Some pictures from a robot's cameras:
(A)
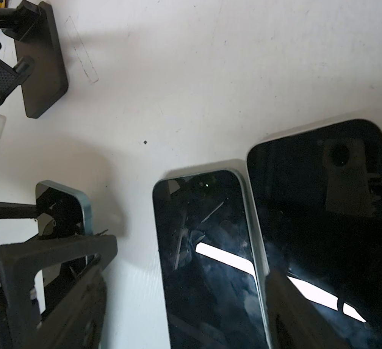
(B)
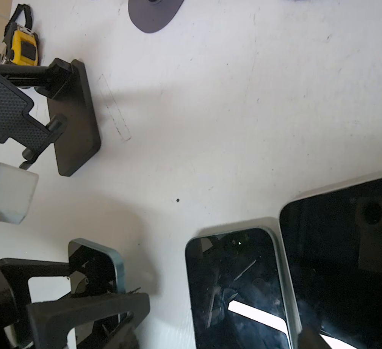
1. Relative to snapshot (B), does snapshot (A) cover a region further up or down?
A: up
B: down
B
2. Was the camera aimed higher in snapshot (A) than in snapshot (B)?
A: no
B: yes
A
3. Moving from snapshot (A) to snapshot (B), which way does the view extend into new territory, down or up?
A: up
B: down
A
